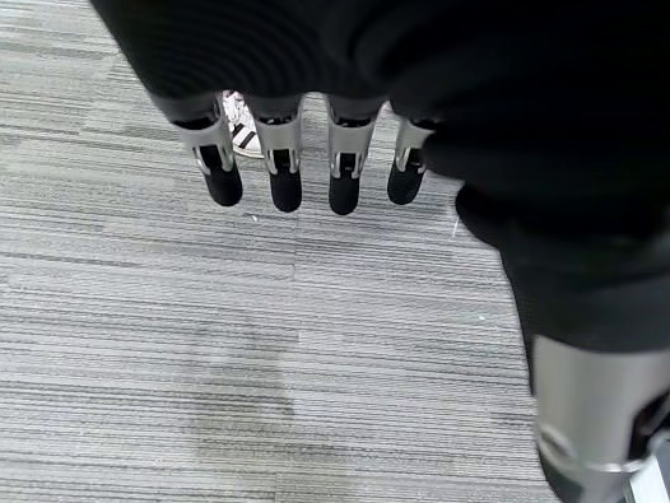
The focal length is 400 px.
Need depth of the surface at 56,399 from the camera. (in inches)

approximately 21.5 inches

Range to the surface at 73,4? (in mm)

approximately 1101 millimetres

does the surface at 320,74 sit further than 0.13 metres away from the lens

nope

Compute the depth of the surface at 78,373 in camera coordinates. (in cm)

approximately 56.9 centimetres

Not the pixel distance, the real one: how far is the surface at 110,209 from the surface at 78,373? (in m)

approximately 0.306 metres

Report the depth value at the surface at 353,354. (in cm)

approximately 63.4 centimetres

